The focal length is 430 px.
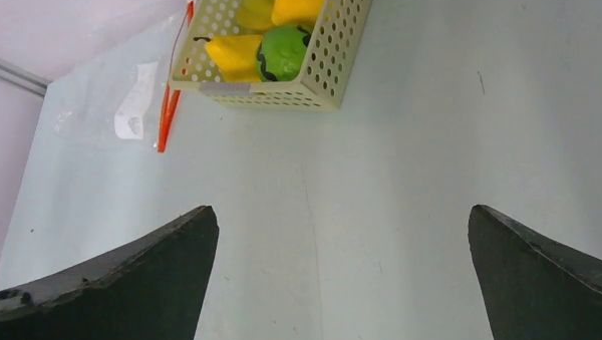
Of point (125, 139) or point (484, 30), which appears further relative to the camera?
point (125, 139)

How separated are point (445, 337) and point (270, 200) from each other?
0.237 m

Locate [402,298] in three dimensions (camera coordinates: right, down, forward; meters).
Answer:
(0.088, 0.110, 0.364)

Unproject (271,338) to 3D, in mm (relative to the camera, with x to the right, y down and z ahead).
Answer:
(-28, 166, 430)

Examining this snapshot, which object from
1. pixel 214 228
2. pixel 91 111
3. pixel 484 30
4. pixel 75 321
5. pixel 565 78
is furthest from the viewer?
pixel 91 111

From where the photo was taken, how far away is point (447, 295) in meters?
0.343

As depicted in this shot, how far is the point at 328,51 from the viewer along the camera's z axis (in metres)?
0.438

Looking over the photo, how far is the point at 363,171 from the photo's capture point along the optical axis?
1.409 feet

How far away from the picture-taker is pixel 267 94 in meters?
0.464

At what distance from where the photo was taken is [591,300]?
72mm

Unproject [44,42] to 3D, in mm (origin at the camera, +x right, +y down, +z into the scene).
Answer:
(-474, -237, 843)

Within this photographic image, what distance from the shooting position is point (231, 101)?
0.561m

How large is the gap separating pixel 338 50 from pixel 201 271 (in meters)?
0.359

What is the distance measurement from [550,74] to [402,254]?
0.660 ft

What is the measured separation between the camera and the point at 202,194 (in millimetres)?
558

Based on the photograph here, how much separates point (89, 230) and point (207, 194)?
0.245 meters

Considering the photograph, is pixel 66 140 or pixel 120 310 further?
pixel 66 140

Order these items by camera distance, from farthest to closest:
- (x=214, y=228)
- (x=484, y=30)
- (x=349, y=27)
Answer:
(x=349, y=27)
(x=484, y=30)
(x=214, y=228)

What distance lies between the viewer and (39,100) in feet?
3.194

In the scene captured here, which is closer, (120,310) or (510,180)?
(120,310)

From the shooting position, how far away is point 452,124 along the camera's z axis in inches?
15.26

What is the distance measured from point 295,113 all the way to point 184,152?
7.30 inches
